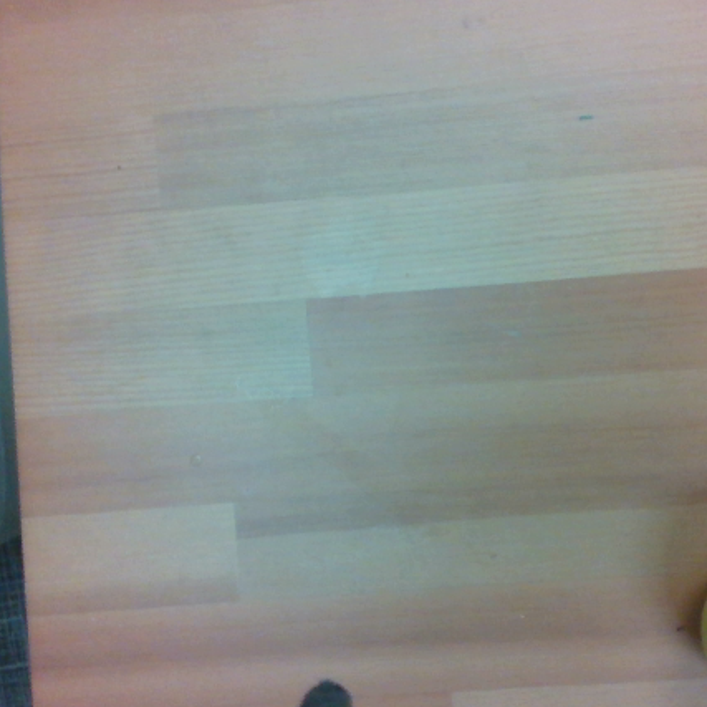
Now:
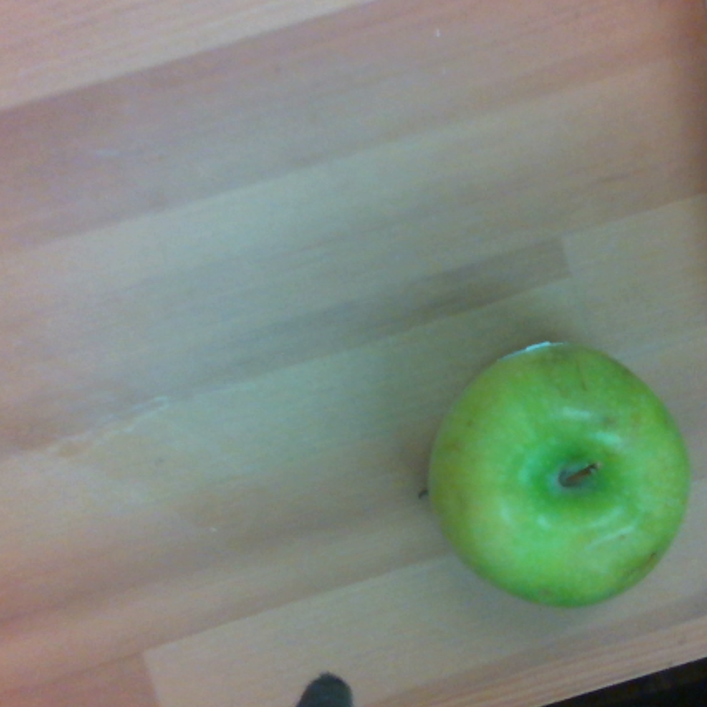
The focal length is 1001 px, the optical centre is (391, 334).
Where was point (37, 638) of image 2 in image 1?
[379, 663]
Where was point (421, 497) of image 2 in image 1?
[678, 631]
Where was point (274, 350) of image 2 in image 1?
[593, 495]
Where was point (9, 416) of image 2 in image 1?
[398, 497]
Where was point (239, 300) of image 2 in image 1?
[576, 453]
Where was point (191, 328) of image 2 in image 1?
[538, 465]
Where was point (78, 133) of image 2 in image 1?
[493, 314]
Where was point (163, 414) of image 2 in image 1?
[504, 522]
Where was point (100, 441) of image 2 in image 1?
[456, 530]
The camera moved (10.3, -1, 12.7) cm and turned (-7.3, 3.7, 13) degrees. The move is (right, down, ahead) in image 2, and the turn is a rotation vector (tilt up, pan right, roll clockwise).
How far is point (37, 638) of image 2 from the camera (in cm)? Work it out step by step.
Match in image 1: (379, 663)
Lens distortion: small
Without the rotation = (379, 663) rotated by (7.3, -3.7, -13) degrees = (374, 529)
Disparity in x = 374 − 37 = 337 px
Pixels from centre = 374 − 391 = -17 px
Depth = (focal length × move right − pixels from centre × move ahead) ÷ disparity = (1001 × 10.3 − (-17) × 12.7) ÷ 337 = (10310.3 − (-215.9)) ÷ 337 = 10526.2 ÷ 337 = 31.2 cm
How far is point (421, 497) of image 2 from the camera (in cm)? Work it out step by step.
Match in image 1: (678, 631)
Lens distortion: small
Without the rotation = (678, 631) rotated by (7.3, -3.7, -13) degrees = (646, 432)
Disparity in x = 646 − 421 = 225 px
Pixels from centre = 646 − 391 = 255 px
Depth = (focal length × move right − pixels from centre × move ahead) ÷ disparity = (1001 × 10.3 − 255 × 12.7) ÷ 225 = (10310.3 − 3238.5) ÷ 225 = 7071.8 ÷ 225 = 31.4 cm
